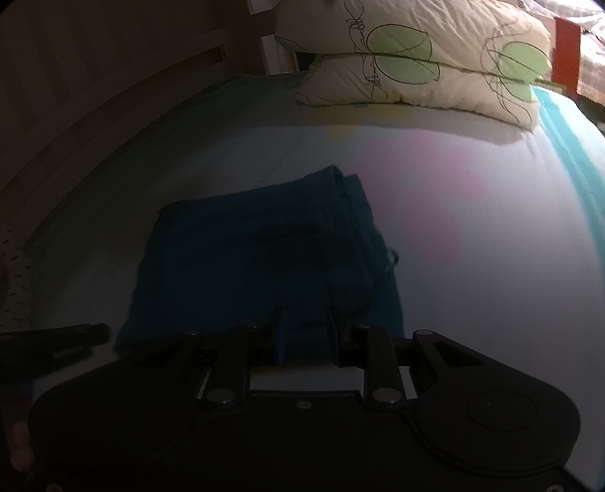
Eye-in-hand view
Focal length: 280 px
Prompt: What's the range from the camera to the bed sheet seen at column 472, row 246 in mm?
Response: 265 mm.

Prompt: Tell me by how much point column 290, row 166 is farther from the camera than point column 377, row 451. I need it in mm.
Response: 397 mm.

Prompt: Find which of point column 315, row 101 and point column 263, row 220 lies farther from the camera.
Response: Point column 315, row 101.

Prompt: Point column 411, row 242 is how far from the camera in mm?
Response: 287 mm.

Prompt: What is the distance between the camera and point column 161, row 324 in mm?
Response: 252 mm.

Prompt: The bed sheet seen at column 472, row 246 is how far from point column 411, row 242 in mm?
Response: 70 mm.

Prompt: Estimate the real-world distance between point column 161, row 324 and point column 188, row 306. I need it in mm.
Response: 36 mm.

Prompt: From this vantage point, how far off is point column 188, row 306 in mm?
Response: 264 mm.

